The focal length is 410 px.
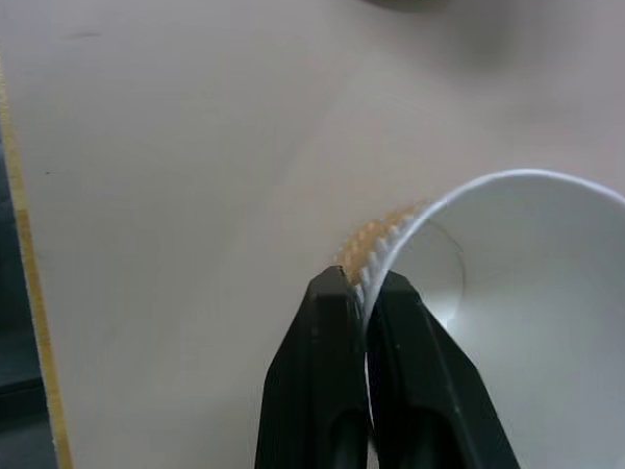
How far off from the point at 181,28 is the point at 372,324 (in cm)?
13.3

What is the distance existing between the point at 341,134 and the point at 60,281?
0.118 m

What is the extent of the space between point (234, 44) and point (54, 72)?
6.3 centimetres

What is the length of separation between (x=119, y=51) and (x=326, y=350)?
0.442 ft

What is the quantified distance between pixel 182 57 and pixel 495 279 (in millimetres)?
135

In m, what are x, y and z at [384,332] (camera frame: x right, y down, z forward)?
(0.012, 0.016, 0.068)

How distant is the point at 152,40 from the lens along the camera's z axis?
0.481 feet

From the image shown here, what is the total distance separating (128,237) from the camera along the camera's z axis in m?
0.147

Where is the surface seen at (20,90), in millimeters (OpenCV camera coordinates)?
(-99, -49, 136)

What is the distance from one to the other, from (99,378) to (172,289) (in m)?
0.040

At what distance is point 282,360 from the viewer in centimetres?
6.7

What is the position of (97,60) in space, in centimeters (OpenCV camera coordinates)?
(-7.5, -6.1, 14.2)

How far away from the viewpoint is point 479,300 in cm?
14.1

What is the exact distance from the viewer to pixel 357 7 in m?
0.168

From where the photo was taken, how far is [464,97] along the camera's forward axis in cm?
18.3

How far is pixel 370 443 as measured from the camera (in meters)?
0.068

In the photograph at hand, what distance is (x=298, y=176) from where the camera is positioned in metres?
0.164

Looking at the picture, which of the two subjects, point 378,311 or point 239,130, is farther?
point 239,130

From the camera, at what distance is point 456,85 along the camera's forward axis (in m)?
0.182

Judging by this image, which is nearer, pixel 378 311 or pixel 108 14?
pixel 378 311
